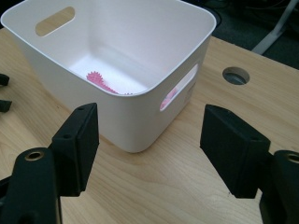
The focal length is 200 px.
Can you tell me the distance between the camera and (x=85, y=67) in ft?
1.339

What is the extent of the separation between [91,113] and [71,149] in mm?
26

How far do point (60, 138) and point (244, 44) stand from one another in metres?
1.633

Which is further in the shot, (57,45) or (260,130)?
(57,45)

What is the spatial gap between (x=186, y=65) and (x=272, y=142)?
199 millimetres

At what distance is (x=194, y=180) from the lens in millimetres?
285

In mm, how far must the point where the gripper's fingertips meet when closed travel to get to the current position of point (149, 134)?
151

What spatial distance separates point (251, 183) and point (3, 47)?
56.5 centimetres

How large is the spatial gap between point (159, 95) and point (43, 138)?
222 millimetres

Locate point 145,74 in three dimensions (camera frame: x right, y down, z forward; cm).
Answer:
(-0.9, -7.3, 39.3)

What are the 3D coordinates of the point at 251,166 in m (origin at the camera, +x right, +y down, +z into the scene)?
(0.038, 0.020, 0.079)

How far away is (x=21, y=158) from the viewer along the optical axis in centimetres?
6.4

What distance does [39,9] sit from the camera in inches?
12.07

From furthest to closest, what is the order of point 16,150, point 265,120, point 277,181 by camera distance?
point 265,120 → point 16,150 → point 277,181

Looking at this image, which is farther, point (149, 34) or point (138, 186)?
point (149, 34)

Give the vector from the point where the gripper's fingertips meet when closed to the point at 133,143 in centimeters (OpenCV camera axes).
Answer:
(-2.2, 3.3, 15.4)

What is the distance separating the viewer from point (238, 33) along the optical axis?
154.4cm

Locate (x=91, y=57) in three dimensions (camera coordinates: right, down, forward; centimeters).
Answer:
(-12.3, -11.7, 42.4)

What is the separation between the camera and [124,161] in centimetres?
29.8

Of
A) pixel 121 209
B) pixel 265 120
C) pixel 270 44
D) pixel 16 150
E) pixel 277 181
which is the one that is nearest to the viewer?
pixel 277 181

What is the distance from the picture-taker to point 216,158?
0.315 feet

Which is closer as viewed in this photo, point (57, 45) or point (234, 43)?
point (57, 45)

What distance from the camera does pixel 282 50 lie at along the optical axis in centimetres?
143.1

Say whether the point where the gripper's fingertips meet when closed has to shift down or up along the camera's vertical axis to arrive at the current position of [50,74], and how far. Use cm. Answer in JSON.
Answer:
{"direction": "up", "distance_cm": 5.8}

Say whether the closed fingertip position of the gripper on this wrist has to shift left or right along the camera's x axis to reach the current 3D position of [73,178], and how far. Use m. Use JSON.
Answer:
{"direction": "left", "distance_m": 0.028}

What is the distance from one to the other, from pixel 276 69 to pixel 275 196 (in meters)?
0.413

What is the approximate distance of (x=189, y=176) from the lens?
0.287 metres
